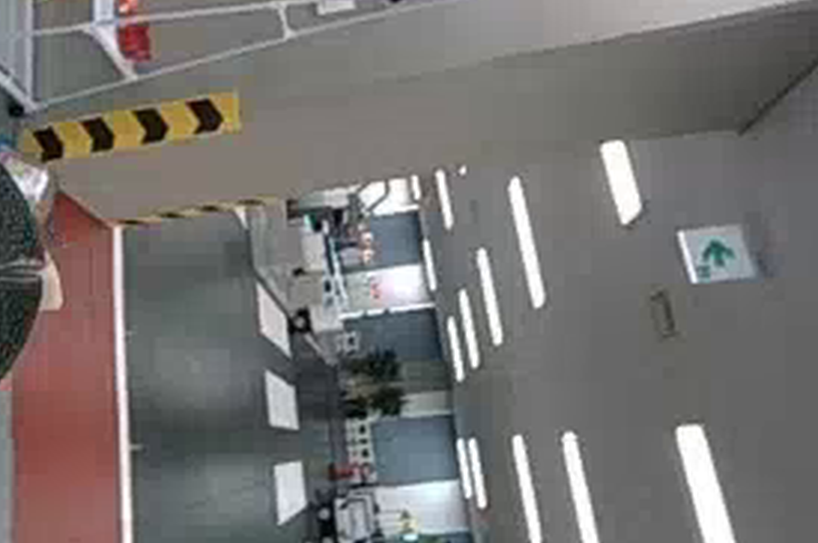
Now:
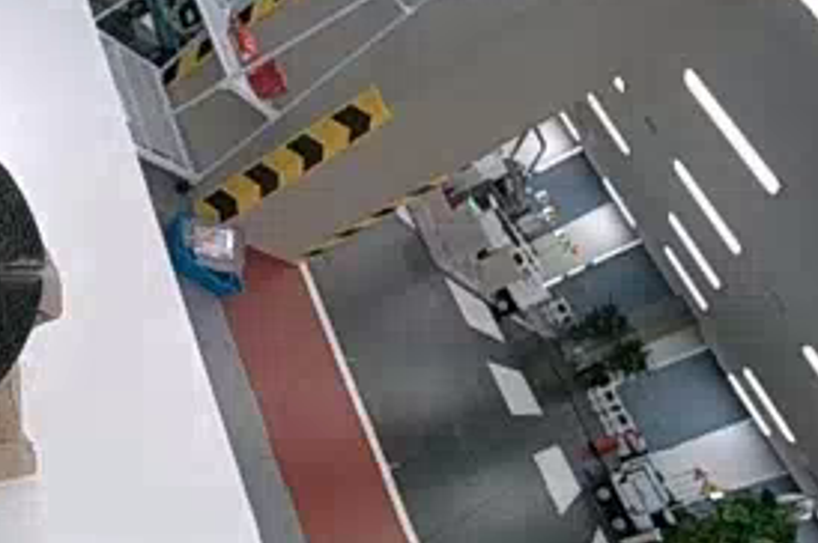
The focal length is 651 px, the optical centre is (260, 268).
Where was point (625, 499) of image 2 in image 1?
[339, 523]
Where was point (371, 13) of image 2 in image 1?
[256, 22]
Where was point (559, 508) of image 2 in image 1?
[281, 518]
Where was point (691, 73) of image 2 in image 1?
[516, 183]
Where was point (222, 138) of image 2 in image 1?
[72, 78]
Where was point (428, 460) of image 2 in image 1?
[172, 449]
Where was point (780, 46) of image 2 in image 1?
[582, 191]
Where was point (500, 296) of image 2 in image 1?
[299, 314]
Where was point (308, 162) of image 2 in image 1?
[149, 136]
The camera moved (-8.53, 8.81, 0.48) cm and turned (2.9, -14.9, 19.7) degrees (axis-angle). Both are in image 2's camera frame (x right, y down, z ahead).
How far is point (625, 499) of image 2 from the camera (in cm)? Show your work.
Same point in image 1: (339, 523)
Lens distortion: small
Corrected for the turn = (339, 523) rotated by (-2.9, 14.9, -19.7) degrees = (621, 508)
Disparity in y = 508 - 499 = 9 px, too small to triangulate
Estimated depth ≈ 771.3 cm
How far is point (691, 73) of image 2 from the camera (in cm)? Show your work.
Same point in image 1: (516, 183)
Lens distortion: small
Corrected for the turn = (516, 183) rotated by (-2.9, 14.9, -19.7) degrees = (685, 82)
Disparity in y = 82 - 73 = 9 px, too small to triangulate
Estimated depth ≈ 542.0 cm
